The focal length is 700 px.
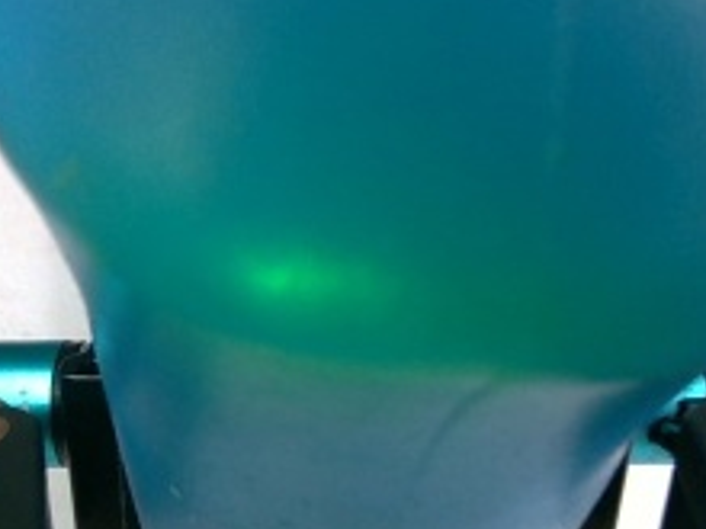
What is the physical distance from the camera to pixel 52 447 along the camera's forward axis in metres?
0.08

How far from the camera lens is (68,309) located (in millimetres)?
224

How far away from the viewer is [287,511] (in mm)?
67

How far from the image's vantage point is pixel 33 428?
66 millimetres

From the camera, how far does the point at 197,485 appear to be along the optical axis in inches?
2.68

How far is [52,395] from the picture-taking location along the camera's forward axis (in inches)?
3.15

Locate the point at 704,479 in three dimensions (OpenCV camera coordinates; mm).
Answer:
(33, 20, 72)

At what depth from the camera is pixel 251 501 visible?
0.219 feet

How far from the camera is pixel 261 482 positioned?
64 millimetres

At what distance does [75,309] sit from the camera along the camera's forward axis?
225 millimetres

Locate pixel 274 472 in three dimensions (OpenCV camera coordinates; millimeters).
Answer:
(-7, 19, 63)

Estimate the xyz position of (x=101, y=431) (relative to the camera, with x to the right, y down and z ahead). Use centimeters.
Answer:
(-3.1, 2.1, 8.3)
